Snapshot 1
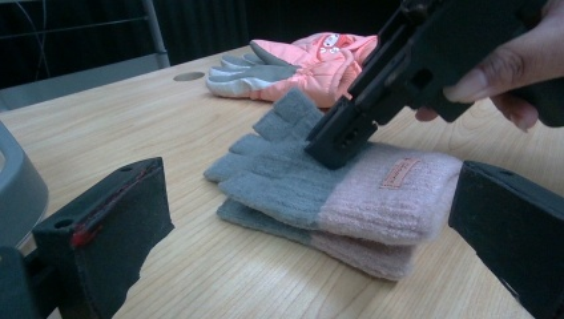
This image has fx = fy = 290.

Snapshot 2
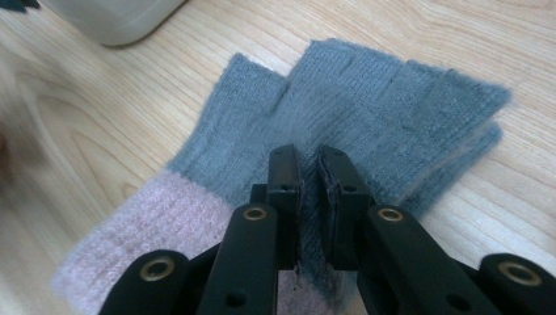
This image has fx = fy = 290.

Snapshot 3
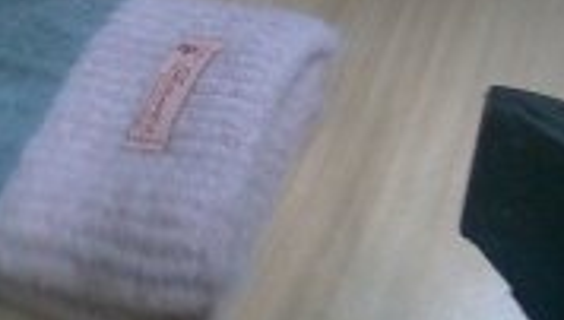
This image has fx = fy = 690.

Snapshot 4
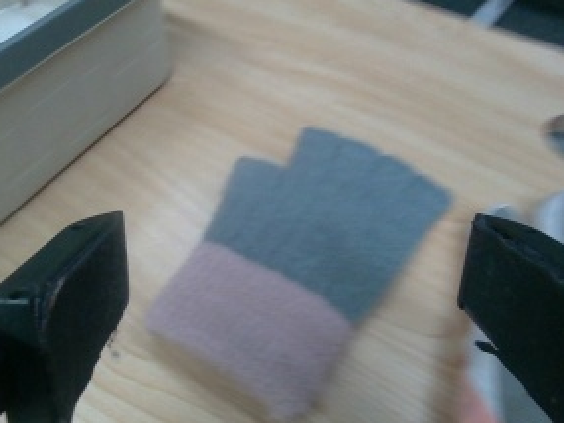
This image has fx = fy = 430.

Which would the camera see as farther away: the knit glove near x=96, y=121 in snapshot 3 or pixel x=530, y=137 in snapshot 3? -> The knit glove near x=96, y=121 in snapshot 3 is more distant.
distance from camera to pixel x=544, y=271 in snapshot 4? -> The depth is 7.4cm.
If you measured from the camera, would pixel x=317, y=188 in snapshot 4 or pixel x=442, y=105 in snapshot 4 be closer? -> Pixel x=317, y=188 in snapshot 4.
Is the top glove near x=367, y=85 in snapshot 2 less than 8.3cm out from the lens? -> no
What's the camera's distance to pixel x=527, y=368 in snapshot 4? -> Pixel x=527, y=368 in snapshot 4 sits about 7.8cm away.
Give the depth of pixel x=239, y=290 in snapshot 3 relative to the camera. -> 15.5cm.
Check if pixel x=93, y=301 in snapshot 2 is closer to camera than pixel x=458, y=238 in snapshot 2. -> yes
